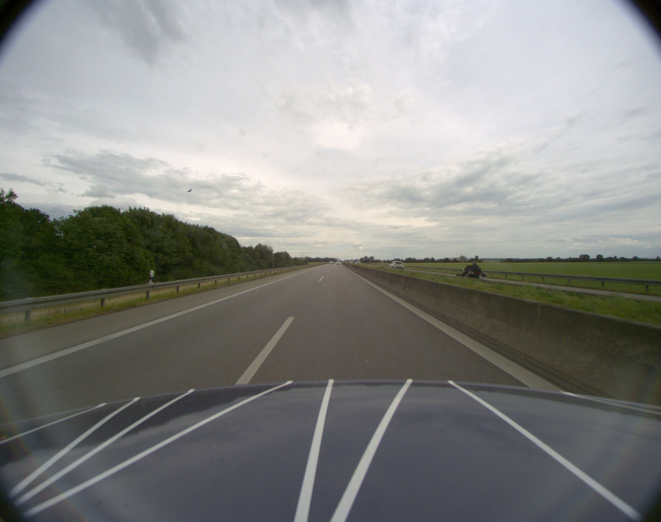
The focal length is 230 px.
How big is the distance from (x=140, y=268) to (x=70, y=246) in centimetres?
752

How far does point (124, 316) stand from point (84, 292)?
30.9 metres

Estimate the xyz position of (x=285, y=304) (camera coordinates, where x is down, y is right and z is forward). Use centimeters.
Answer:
(162, -184, 926)

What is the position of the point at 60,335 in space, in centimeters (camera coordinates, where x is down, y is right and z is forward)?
(180, -684, 584)

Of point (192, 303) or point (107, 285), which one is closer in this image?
point (192, 303)

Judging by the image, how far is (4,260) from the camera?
21328 mm

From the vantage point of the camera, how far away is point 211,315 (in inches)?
303

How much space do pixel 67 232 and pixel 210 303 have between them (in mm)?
35287

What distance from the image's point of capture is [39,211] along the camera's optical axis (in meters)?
60.8

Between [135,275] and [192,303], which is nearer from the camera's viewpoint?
[192,303]

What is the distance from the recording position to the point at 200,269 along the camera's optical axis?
1906 inches

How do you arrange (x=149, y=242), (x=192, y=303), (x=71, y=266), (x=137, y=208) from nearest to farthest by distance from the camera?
(x=192, y=303) → (x=71, y=266) → (x=149, y=242) → (x=137, y=208)

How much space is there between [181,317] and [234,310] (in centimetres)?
158

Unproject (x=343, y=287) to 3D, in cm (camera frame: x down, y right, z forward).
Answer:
(148, 72, 1435)

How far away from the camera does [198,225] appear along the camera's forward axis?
7286cm

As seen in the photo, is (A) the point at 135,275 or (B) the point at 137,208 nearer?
(A) the point at 135,275

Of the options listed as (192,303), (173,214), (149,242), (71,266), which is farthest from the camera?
(173,214)

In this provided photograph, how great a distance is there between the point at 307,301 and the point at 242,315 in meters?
2.93

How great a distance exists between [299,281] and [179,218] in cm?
4586

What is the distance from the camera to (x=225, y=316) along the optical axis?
7.42 meters

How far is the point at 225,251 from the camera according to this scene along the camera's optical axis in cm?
5929

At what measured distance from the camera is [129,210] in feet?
143

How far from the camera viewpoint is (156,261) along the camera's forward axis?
41.5 m
